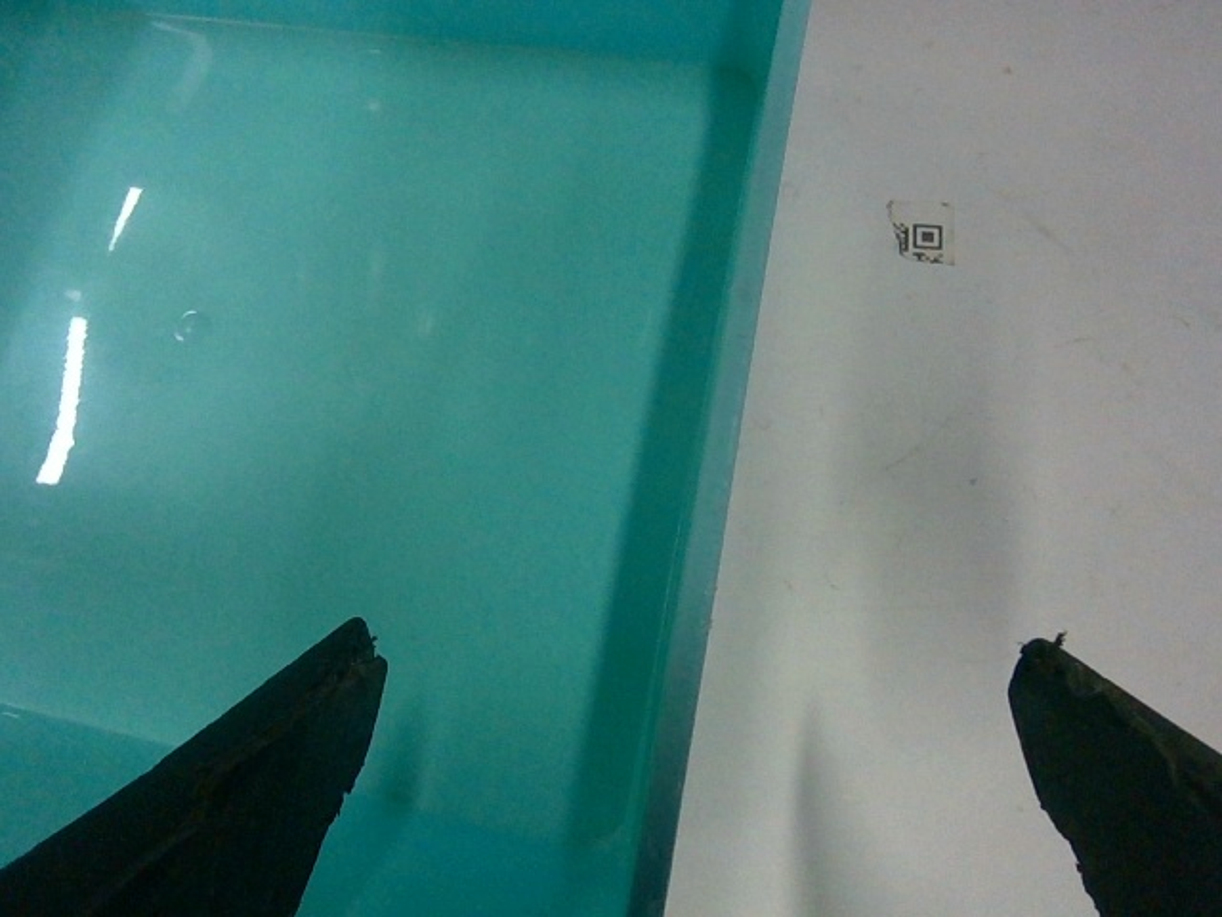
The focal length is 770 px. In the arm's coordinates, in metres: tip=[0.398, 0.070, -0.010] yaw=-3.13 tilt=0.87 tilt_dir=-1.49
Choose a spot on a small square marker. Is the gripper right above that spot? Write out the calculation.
Small square marker: at (927, 237)
Going straight down, the gripper lands at: (695, 689)
Error right in the picture ≈ 0.066 m
Error up in the picture ≈ 0.120 m
Picture right, in the arm's axes = (cos(yaw), sin(yaw)) = (cos(-3.13), sin(-3.13)) = (-1.000, -0.012)
Picture up, in the arm's axes = (-sin(yaw), cos(yaw)) = (0.012, -1.000)
Move = error right * picture right + error up * picture up = 0.066 * (-1.000, -0.012) + 0.120 * (0.012, -1.000) = (-0.065, -0.121) m
New position = tip + move = (0.398, 0.070) + (-0.065, -0.121) = (0.333, -0.051) m
Distance to move = sqrt((-0.065)^2 + (-0.121)^2) = 0.137 m
Lined up (within 0.02 m)? 0.137 >= 0.02, so no
